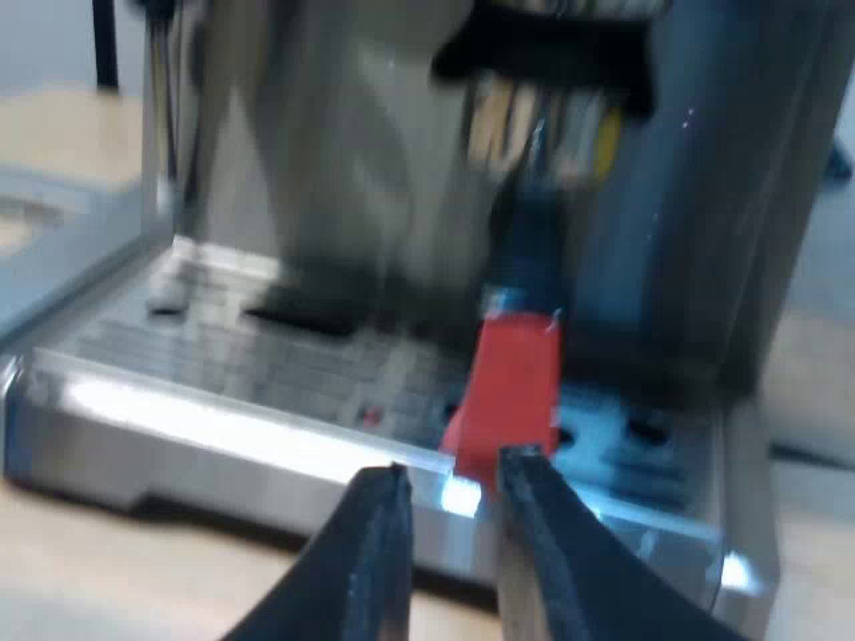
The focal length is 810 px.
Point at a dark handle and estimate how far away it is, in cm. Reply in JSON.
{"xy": [541, 50], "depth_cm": 27.5}
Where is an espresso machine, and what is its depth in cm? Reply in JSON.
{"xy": [354, 160], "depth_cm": 38.2}
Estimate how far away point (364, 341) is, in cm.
37.0
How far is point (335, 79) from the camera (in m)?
0.367
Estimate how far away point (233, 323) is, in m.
0.369
